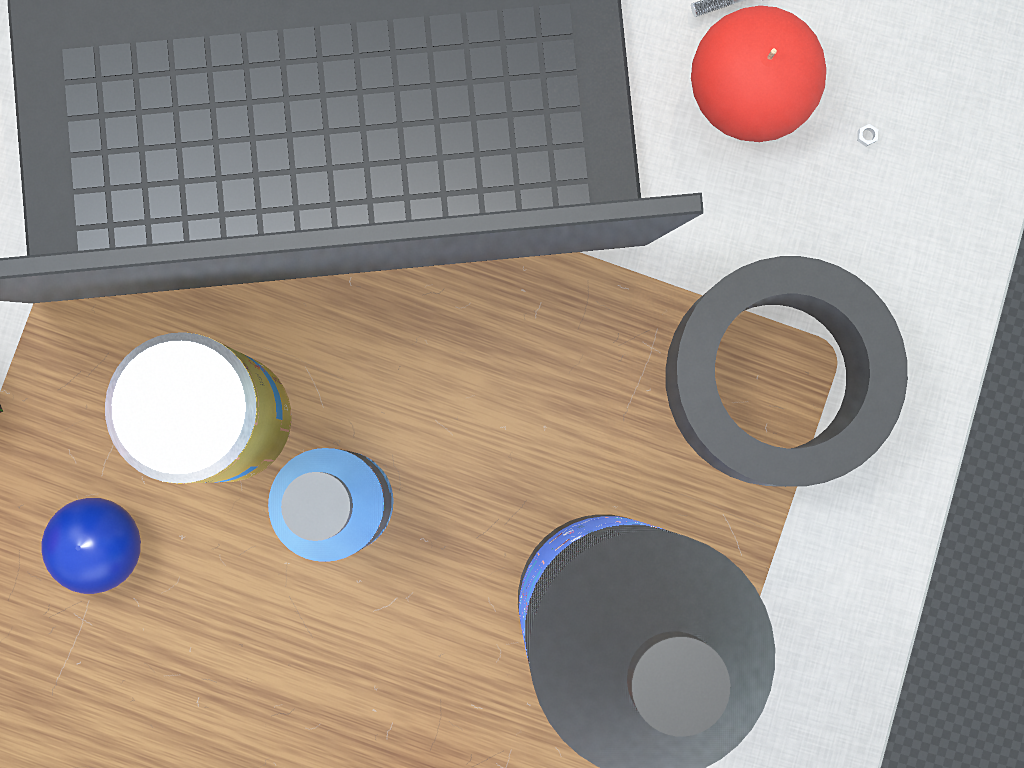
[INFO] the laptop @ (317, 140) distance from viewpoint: 75.6 cm.
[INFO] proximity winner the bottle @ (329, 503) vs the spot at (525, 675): The bottle @ (329, 503).
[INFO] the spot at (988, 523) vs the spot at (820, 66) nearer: The spot at (820, 66).
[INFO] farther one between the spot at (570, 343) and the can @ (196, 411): The spot at (570, 343).
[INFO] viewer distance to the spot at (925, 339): 76.9 cm.
